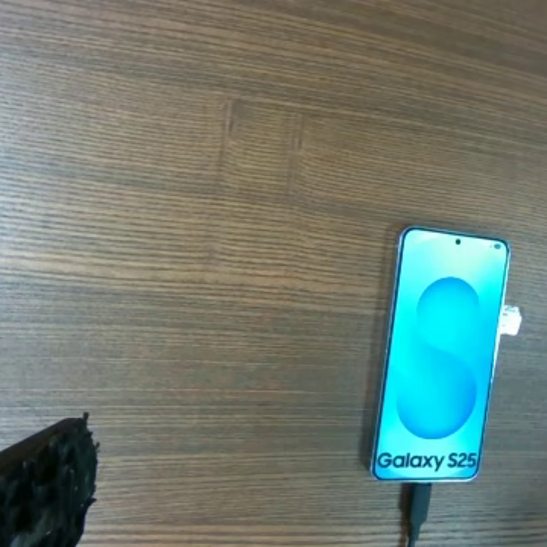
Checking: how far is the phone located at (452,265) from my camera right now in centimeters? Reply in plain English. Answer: I'd say 28.1 centimetres.
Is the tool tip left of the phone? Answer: Yes
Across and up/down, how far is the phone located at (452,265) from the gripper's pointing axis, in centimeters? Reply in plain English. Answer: It's 6.8 centimetres right and 4.6 centimetres down in the gripper's frame.
